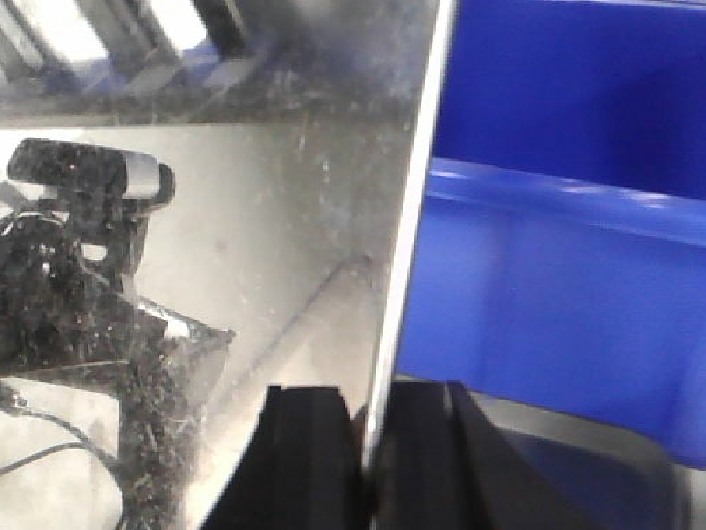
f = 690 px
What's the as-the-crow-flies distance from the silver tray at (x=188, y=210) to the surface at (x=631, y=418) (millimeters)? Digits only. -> 329
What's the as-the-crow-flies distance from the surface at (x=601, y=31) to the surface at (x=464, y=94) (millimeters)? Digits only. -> 132
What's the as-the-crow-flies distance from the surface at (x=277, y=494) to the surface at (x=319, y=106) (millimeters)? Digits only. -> 104
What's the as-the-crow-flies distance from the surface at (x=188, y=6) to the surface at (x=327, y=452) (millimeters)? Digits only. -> 146
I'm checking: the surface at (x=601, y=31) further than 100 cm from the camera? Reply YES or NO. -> NO.
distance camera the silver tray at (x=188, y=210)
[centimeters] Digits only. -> 18.0
